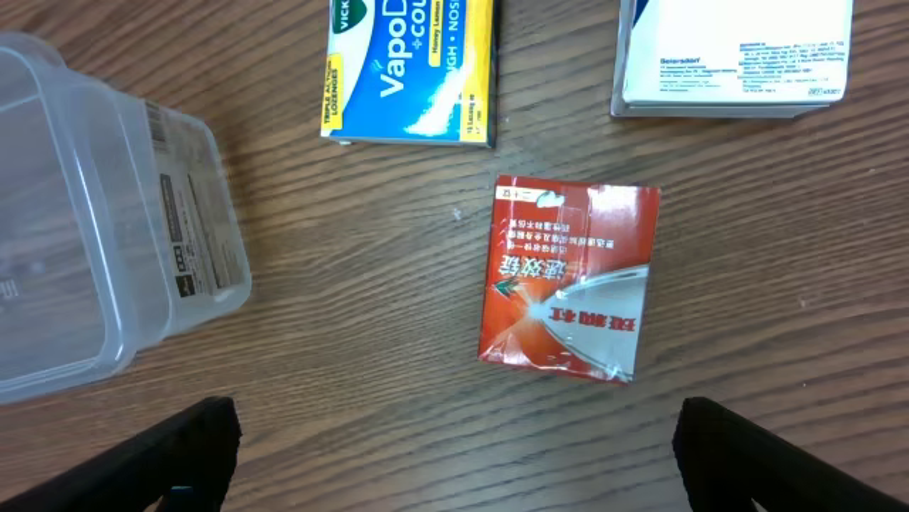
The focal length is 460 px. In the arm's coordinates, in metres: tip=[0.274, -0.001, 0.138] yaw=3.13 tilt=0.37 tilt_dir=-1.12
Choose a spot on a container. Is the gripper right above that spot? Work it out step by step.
Container: at (124, 265)
Going straight down, the gripper lands at: (494, 306)
Offset right in the picture ≈ -0.131 m
Offset up in the picture ≈ 0.022 m
Picture right, in the arm's axes = (cos(yaw), sin(yaw)) = (cos(3.13), sin(3.13)) = (-1.000, 0.012)
Picture up, in the arm's axes = (-sin(yaw), cos(yaw)) = (-0.012, -1.000)
Move = offset right · picture right + offset up · picture up = -0.131 · (-1.000, 0.012) + 0.022 · (-0.012, -1.000) = (0.131, -0.024) m
Goal = tip + move = (0.274, -0.001) + (0.131, -0.024) = (0.405, -0.025) m
Distance to move = √(0.131² + (-0.024)²) = 0.133 m
Lined up (within 0.02 m)? 0.133 ≥ 0.02, so no
